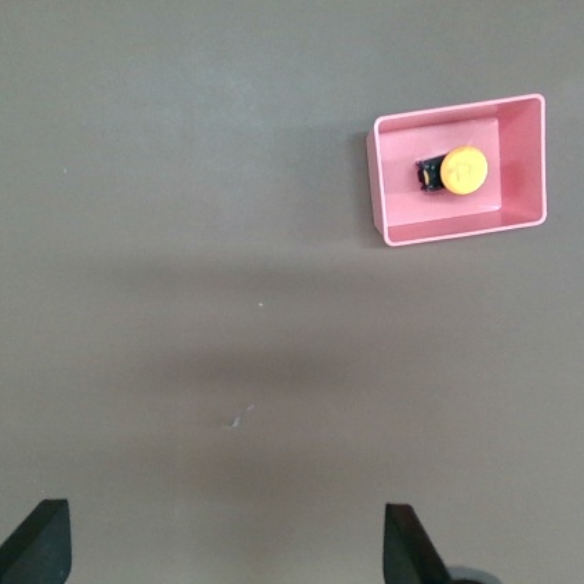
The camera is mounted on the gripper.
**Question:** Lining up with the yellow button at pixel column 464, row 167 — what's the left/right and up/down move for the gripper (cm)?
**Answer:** 17.8 cm to the right, then 15.5 cm up

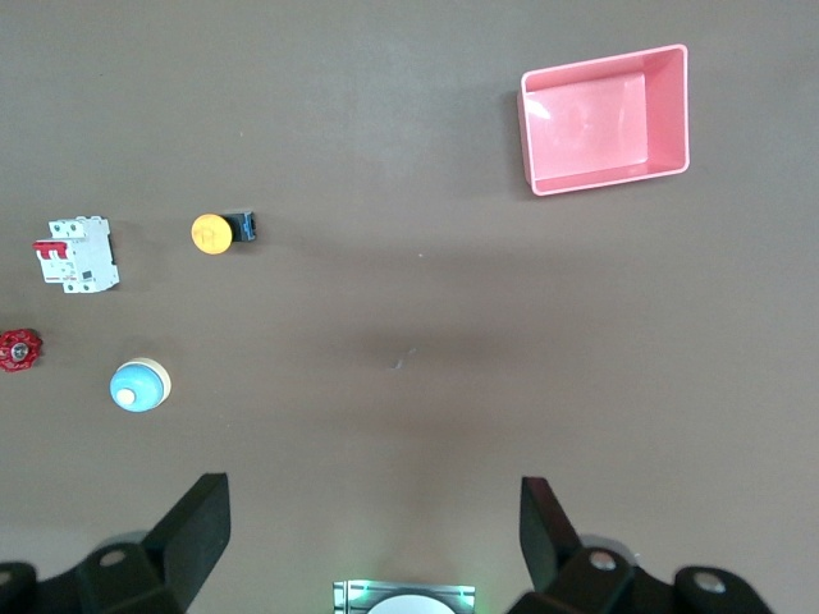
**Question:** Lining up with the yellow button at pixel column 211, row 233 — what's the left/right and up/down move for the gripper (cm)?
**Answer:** 18.0 cm to the left, then 9.6 cm up

